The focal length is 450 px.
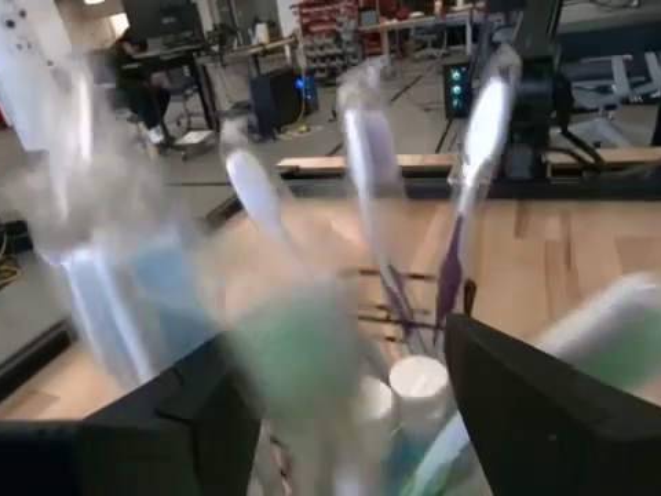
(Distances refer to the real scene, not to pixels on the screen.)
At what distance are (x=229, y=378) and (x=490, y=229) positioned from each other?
1.459ft

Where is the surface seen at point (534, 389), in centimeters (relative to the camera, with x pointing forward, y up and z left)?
(6.9, -2.2, -3.2)

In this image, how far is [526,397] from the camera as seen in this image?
0.235ft

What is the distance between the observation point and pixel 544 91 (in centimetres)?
44.0

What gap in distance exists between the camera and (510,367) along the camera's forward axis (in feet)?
0.251

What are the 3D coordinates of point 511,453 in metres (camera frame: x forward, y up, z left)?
(0.077, -0.035, -0.031)

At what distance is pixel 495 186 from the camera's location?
1.709 ft

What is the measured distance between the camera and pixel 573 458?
0.061 meters

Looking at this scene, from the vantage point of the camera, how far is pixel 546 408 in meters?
0.067

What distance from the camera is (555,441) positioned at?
0.065 m

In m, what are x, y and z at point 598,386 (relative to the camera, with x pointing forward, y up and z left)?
(0.069, -0.021, -0.041)

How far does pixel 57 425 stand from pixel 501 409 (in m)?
0.070

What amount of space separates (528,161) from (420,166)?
155mm

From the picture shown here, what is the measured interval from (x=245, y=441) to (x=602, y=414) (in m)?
0.059

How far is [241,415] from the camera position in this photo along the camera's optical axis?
8.0 centimetres

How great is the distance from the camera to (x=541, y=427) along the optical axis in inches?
2.67
